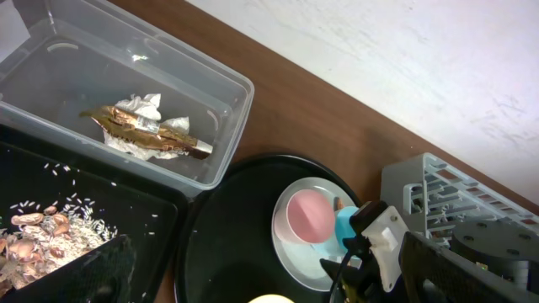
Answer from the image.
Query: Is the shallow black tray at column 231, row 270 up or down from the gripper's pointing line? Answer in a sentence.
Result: In the gripper's own frame, the vertical direction toward the shallow black tray at column 231, row 270 is down.
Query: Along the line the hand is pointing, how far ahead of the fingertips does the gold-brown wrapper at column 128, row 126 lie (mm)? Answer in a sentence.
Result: Ignoring sideways offset, the gold-brown wrapper at column 128, row 126 is ahead of the fingertips along the approach axis by 271 mm.
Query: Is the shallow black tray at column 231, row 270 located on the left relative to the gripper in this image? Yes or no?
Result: Yes
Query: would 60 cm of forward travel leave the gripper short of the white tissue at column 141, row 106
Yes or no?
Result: No
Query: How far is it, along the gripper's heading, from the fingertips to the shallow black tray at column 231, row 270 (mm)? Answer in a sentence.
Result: Ignoring sideways offset, the shallow black tray at column 231, row 270 is ahead of the fingertips along the approach axis by 216 mm.
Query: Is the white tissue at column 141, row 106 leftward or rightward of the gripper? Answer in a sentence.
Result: In this image, the white tissue at column 141, row 106 sits on the gripper's left.
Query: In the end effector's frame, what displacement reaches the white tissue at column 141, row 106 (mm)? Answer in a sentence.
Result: The hand-frame displacement from the fingertips to the white tissue at column 141, row 106 is 182 mm left, 38 mm down and 299 mm forward.
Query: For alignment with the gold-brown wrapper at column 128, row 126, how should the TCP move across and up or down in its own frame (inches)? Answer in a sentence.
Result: To center the gold-brown wrapper at column 128, row 126 on the tool axis, the gripper moves 7.5 in left and 2.3 in down.
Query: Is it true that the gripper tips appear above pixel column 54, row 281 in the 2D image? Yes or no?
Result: Yes.
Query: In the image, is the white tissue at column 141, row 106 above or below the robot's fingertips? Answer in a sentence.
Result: The white tissue at column 141, row 106 appears above the robot's fingertips in the image.
